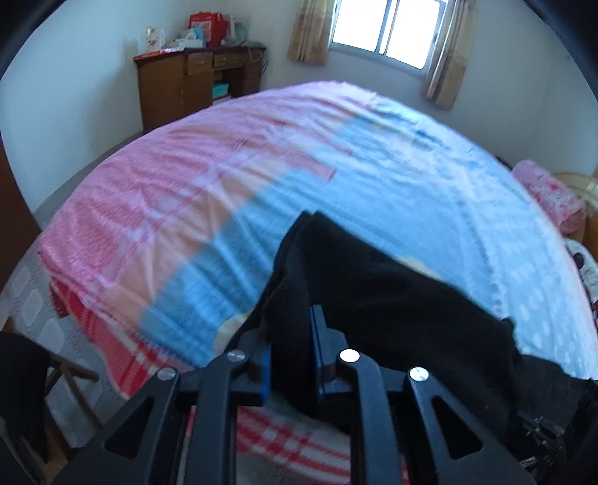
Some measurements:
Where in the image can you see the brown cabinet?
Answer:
[186, 86]
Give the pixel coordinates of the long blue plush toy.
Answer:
can't see any long blue plush toy
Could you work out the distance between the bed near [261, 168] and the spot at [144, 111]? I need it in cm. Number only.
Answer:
190.0
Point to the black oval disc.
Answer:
not found
